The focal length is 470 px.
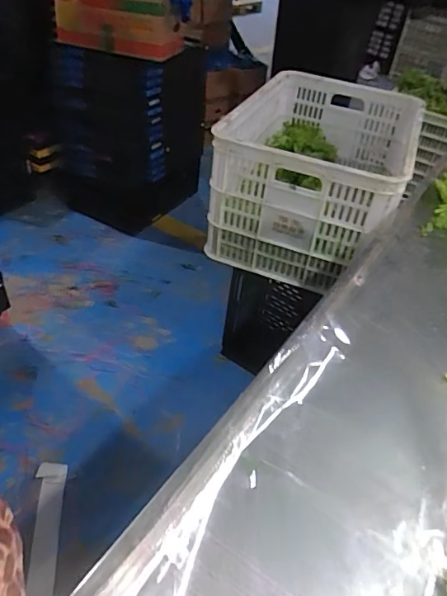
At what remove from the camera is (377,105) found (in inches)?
51.34

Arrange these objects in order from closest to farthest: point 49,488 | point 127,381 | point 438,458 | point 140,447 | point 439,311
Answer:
point 438,458
point 439,311
point 49,488
point 140,447
point 127,381

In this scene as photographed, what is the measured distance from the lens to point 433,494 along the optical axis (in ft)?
1.566

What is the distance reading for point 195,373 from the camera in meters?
1.671

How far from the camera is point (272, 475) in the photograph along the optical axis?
48.0cm

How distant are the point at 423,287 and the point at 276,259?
0.403m

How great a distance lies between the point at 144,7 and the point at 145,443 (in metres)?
1.440

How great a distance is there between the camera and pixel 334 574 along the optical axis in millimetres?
419

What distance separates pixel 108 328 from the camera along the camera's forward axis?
1.756 meters

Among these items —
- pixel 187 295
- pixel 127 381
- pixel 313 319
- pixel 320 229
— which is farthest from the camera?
pixel 187 295

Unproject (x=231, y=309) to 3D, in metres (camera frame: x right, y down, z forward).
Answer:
(0.029, 0.041, 1.714)

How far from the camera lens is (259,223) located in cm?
106.4

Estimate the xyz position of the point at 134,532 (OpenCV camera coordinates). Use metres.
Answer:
(-0.079, 0.206, 0.409)

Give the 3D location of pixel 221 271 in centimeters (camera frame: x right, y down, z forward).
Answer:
(-0.9, -11.9, 207.4)

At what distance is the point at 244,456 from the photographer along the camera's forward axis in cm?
48.5

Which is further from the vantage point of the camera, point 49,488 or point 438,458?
point 49,488

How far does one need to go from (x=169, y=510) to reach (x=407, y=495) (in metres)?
0.242

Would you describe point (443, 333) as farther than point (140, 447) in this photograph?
No

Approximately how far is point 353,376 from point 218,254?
0.641m

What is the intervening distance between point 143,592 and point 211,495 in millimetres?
99

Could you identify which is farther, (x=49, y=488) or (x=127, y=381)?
(x=127, y=381)

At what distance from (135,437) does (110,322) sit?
483mm

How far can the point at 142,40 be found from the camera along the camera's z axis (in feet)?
5.449
